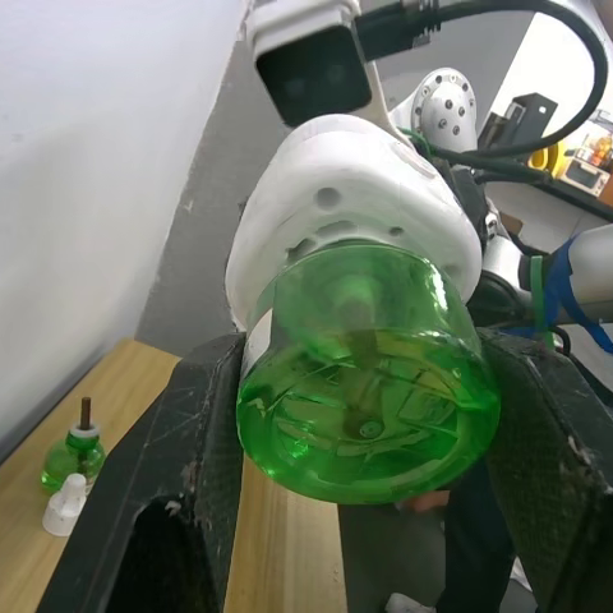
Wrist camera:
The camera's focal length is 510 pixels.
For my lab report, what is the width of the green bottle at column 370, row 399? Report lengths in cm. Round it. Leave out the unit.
4
